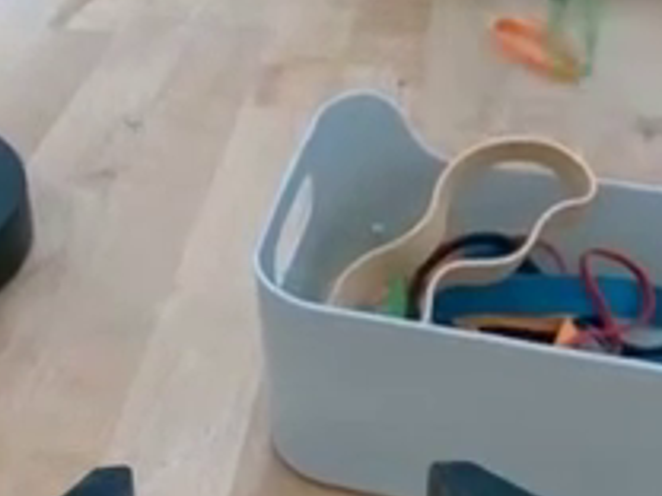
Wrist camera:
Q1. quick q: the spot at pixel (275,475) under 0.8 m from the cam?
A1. Yes

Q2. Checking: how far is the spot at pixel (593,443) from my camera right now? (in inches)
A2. 12.2 in

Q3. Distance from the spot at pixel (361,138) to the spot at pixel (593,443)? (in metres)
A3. 0.154 m

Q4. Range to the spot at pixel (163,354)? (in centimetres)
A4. 39.8 cm

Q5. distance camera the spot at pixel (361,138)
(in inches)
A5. 16.1 in

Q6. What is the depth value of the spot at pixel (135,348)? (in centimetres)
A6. 40.0 cm

